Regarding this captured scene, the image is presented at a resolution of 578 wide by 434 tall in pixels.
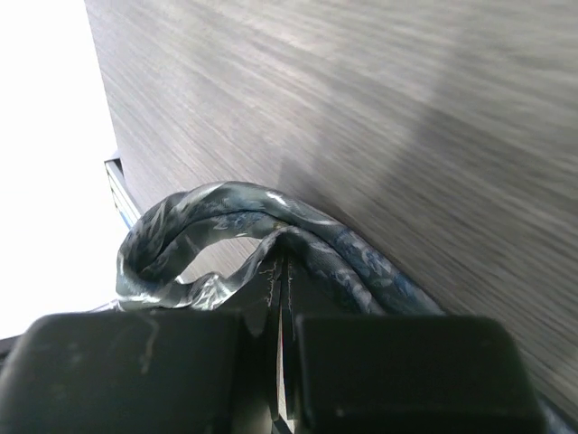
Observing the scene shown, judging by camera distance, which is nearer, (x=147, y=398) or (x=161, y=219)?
(x=147, y=398)

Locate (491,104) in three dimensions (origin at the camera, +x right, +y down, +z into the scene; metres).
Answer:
(0.040, -0.022, 0.070)

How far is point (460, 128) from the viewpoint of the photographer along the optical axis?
7.7 centimetres

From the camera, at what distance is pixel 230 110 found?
15.5 centimetres

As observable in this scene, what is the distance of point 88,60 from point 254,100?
345 millimetres

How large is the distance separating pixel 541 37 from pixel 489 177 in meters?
0.027

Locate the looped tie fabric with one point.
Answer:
(226, 221)

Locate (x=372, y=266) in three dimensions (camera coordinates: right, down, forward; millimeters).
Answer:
(25, 15, 109)

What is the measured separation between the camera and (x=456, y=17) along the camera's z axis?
7.0cm

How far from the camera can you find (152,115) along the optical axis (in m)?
0.243

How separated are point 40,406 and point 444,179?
8.3 cm

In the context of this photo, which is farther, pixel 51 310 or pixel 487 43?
pixel 51 310

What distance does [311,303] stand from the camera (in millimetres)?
89

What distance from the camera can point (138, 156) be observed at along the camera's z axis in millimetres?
311

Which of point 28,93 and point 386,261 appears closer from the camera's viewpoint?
point 386,261

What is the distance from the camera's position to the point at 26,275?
48.9cm

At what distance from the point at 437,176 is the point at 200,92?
129mm

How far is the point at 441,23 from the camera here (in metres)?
0.072
